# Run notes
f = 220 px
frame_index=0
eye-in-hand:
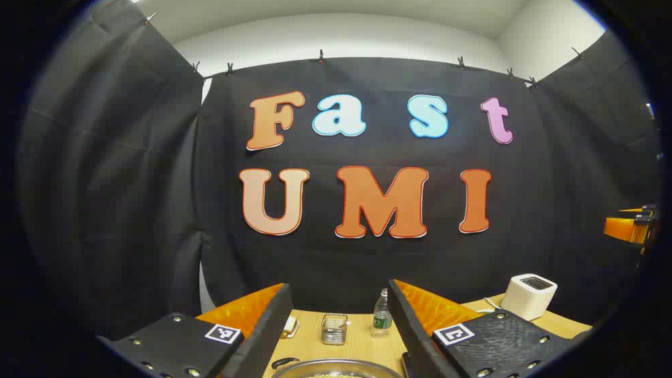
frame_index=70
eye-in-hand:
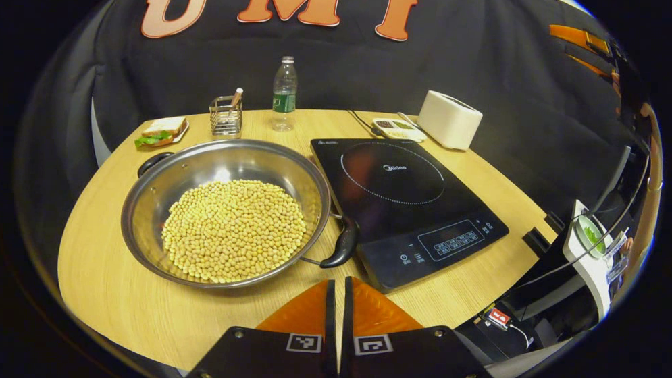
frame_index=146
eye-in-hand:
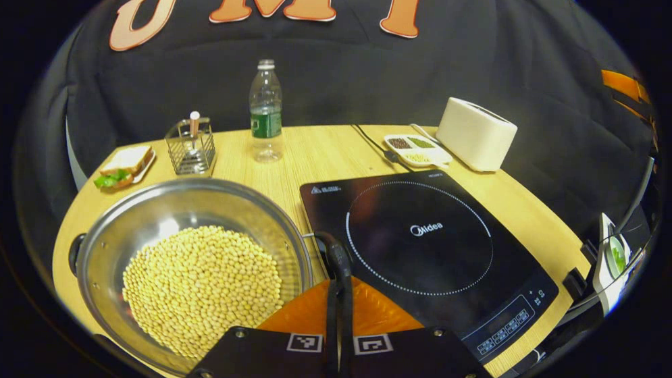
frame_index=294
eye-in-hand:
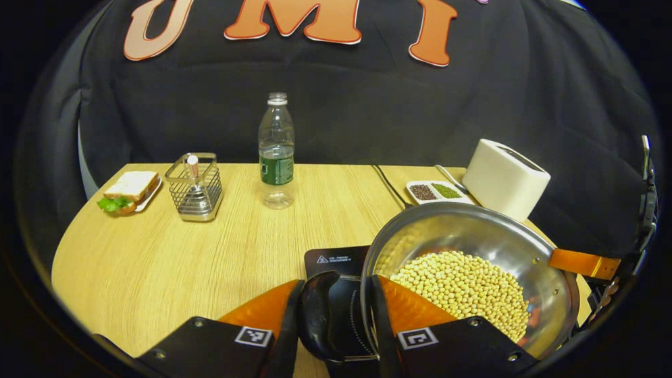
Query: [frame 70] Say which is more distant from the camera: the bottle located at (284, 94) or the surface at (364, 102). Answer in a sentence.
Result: Depth comparison of the bottle located at (284, 94) and the surface at (364, 102): the farther is the surface at (364, 102).
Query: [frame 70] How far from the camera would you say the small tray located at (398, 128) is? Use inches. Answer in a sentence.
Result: The distance between the lens and the small tray located at (398, 128) is 25.7 inches.
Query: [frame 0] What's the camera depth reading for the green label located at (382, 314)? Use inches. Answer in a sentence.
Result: The green label located at (382, 314) has a depth from the camera of 21.0 inches.
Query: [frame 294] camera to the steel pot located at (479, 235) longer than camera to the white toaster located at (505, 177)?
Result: No.
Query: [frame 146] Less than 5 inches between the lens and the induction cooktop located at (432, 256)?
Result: No.
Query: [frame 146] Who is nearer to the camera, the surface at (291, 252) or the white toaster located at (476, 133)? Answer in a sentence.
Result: Between the white toaster located at (476, 133) and the surface at (291, 252), the nearer to the camera turns out to be the surface at (291, 252).
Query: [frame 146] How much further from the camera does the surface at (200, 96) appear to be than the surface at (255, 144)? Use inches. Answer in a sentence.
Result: The range offset of the surface at (200, 96) beyond the surface at (255, 144) is 4.1 inches.
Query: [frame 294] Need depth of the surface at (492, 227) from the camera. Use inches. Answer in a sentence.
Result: The surface at (492, 227) sits 9.3 inches from the camera.
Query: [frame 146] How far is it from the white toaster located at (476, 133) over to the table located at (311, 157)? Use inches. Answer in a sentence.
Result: Between the white toaster located at (476, 133) and the table located at (311, 157), the distance is 15.8 inches.
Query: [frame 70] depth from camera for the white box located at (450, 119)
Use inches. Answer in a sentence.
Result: The white box located at (450, 119) appears at a camera distance of 22.1 inches.
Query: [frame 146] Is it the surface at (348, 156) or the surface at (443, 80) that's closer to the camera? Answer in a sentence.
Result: Of the surface at (348, 156) and the surface at (443, 80), nearest the camera position is the surface at (348, 156).
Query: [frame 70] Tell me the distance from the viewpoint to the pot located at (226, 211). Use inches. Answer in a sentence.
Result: From the lens, the pot located at (226, 211) is about 11.3 inches away.
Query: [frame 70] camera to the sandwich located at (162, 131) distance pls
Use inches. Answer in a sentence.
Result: The sandwich located at (162, 131) appears at a camera distance of 15.9 inches.
